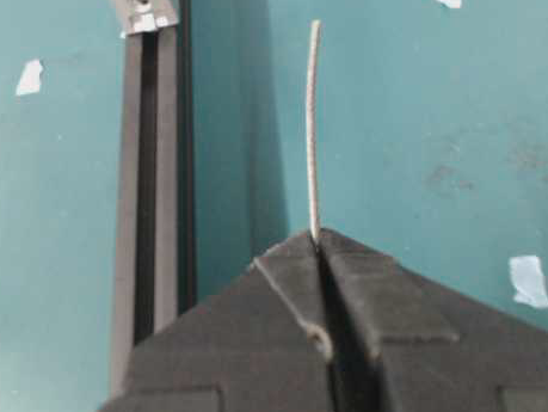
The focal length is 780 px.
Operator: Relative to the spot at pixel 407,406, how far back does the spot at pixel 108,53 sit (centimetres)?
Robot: 25.5 centimetres.
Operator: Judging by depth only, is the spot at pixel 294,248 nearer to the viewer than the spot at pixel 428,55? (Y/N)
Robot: Y.
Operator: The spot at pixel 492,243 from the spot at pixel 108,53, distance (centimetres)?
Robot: 18.2 centimetres.
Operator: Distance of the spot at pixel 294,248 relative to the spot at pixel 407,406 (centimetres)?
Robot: 6.0 centimetres.
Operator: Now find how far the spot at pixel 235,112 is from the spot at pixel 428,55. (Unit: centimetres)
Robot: 7.6 centimetres.
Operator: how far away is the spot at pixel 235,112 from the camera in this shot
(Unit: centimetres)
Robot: 29.9 centimetres.
